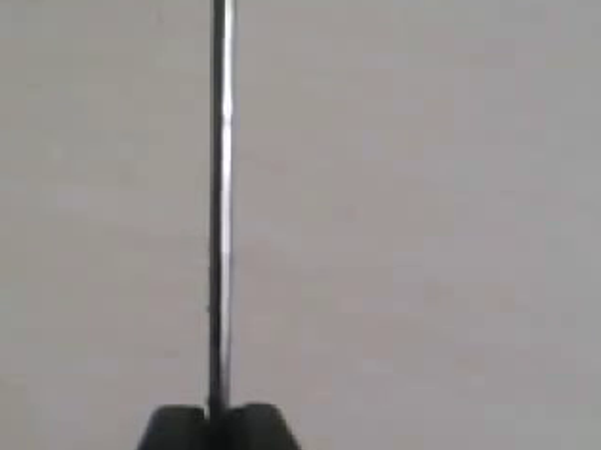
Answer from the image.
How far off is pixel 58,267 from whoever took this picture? About 24.7 cm.
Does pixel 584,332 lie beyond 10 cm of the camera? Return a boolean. True
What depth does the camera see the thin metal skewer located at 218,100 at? Depth: 24.3 cm.
